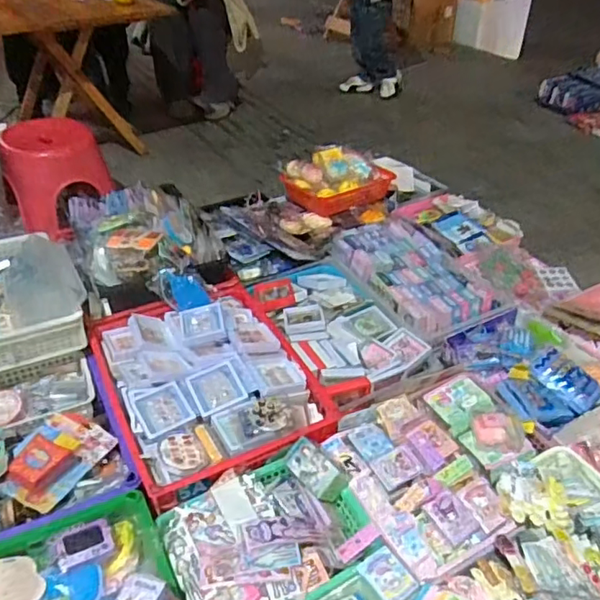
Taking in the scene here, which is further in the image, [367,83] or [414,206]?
[367,83]

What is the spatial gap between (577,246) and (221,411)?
1.17 m

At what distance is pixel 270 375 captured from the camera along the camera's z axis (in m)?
1.06

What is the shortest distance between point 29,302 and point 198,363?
38.6 centimetres

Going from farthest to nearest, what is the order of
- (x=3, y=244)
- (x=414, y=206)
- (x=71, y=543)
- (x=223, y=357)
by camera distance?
1. (x=414, y=206)
2. (x=3, y=244)
3. (x=223, y=357)
4. (x=71, y=543)

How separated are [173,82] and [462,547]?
222.6 centimetres

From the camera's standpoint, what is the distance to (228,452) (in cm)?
93.2

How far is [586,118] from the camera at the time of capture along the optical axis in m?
2.43

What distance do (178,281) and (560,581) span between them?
83.4cm

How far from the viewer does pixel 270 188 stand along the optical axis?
6.887 ft

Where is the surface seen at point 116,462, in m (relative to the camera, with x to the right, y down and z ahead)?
(-0.320, 0.284, 0.997)

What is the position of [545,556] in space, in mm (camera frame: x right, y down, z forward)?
(347, 362, 805)

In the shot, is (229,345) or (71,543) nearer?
(71,543)

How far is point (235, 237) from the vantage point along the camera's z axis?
4.906 ft

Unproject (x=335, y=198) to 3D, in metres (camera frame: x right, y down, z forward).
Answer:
(0.100, -0.285, 1.599)

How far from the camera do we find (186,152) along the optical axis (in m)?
2.17

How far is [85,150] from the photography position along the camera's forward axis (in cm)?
154.5

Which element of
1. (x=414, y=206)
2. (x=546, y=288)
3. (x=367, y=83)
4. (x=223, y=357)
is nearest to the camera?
(x=223, y=357)

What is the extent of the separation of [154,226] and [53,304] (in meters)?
0.28

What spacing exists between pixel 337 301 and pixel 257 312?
0.635 ft

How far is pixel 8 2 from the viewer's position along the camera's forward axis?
188.9 centimetres

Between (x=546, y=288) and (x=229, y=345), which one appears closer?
(x=229, y=345)

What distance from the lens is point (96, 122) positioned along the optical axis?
2060 mm
